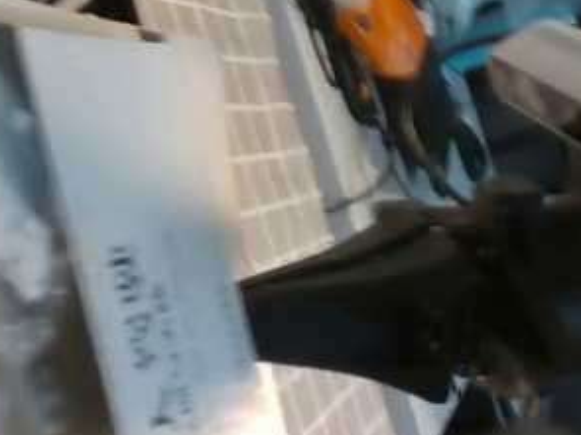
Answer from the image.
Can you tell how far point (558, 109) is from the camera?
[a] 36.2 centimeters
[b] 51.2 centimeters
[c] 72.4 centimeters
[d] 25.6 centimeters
[a] 36.2 centimeters
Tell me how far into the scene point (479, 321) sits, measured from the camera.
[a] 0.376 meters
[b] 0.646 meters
[a] 0.376 meters
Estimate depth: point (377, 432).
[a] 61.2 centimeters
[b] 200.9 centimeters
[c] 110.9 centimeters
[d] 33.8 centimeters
[c] 110.9 centimeters
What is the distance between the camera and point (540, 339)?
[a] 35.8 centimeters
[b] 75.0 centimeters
[a] 35.8 centimeters
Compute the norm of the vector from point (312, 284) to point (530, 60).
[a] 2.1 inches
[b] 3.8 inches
[b] 3.8 inches
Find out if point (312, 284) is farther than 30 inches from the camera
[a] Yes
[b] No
[b] No
